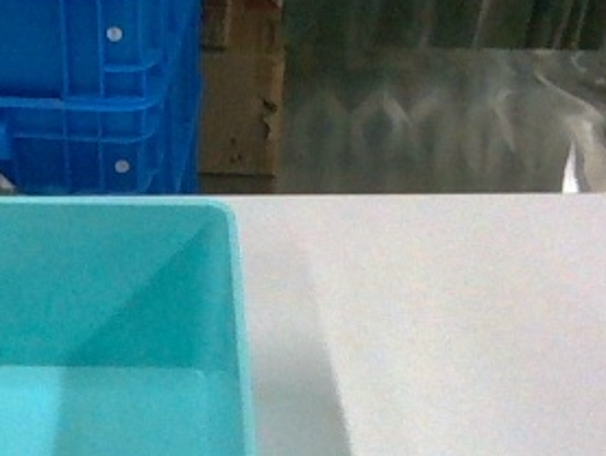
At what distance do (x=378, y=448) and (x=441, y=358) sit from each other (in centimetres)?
7.9

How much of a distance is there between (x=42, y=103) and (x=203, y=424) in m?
0.298

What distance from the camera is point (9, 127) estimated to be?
24.53 inches

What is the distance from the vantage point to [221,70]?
1061mm

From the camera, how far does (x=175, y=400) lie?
0.440 meters

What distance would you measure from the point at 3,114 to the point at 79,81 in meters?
0.063

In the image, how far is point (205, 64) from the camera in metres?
1.050

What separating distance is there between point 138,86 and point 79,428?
282 millimetres

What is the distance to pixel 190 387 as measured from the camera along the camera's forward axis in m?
0.449

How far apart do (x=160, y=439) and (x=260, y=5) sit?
2.740 ft

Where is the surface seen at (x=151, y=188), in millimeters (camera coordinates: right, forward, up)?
(-122, 693, 31)

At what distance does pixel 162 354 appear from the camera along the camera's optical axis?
1.487ft

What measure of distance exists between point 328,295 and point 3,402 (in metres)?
0.199

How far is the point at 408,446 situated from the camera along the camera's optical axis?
1.450 ft

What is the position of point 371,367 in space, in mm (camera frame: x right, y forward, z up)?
(35, 485, -74)

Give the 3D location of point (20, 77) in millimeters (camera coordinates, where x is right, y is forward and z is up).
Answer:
(-205, 612, 109)

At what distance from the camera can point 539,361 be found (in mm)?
507

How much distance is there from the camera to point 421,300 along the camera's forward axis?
541mm
